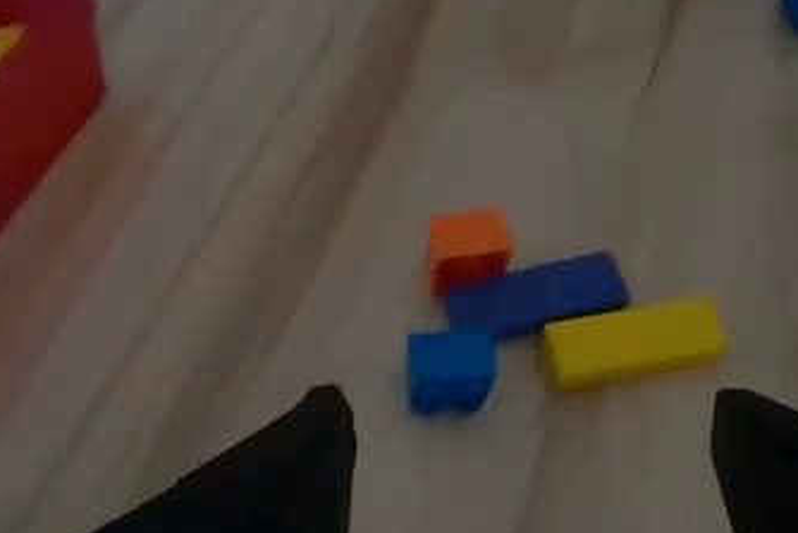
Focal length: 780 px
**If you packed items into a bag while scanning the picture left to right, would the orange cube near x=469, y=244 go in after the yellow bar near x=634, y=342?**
No

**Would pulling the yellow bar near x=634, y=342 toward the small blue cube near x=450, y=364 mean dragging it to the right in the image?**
No

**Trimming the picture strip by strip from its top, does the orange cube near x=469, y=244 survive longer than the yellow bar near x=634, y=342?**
No

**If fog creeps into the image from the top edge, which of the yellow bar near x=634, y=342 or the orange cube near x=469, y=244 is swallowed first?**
The orange cube

